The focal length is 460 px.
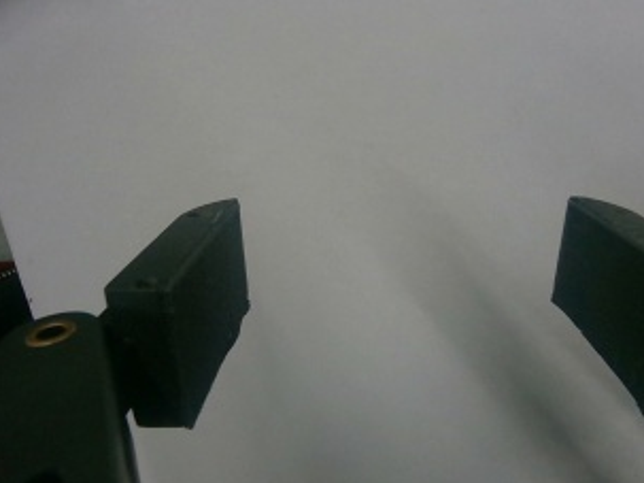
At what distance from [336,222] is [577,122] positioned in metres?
0.093

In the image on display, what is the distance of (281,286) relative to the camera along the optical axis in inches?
6.68

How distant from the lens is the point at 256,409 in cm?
15.4

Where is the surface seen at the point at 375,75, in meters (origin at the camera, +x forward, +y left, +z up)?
(0.196, -0.023, 0.071)

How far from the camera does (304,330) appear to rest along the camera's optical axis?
0.523 ft

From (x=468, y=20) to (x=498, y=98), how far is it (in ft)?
0.151

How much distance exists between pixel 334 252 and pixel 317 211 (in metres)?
0.019

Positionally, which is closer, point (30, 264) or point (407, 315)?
point (407, 315)

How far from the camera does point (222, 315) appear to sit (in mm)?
92

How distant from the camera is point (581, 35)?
169 millimetres

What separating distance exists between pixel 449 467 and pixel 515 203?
0.086 meters

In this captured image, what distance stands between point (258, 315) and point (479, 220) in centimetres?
8.4

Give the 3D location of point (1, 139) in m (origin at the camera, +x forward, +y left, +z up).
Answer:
(0.267, 0.172, 0.055)

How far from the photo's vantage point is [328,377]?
15.0 centimetres

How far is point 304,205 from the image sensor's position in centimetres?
18.1

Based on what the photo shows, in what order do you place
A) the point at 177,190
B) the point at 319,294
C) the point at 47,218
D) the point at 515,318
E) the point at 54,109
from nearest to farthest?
the point at 515,318 → the point at 319,294 → the point at 177,190 → the point at 47,218 → the point at 54,109

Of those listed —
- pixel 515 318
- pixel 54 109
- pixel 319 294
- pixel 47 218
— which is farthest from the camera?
pixel 54 109

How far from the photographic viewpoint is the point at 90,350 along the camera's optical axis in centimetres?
6.8

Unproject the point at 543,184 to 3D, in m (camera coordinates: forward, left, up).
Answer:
(0.151, -0.075, 0.020)

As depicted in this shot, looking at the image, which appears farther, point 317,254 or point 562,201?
point 317,254

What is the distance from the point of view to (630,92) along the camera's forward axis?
0.502ft

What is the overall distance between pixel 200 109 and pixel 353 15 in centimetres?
8.4
